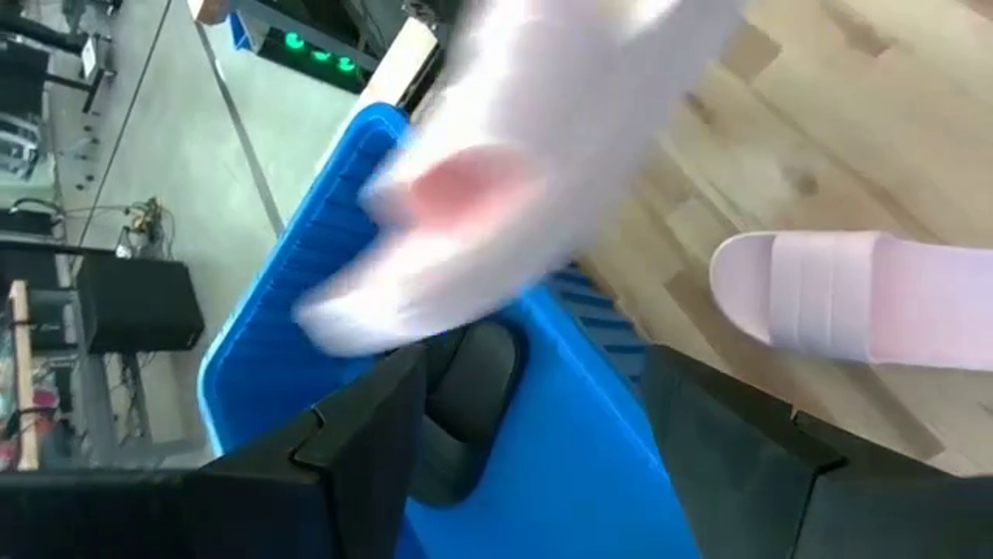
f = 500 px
**Question:** Give the lateral move that would center the gripper on the pink slide @ column 874, row 297.
**Answer:** Right by 25.3cm.

**Question:** What forward advance puts the fingertips level with the pink slide @ column 874, row 297?
**Answer:** ~23.1cm.

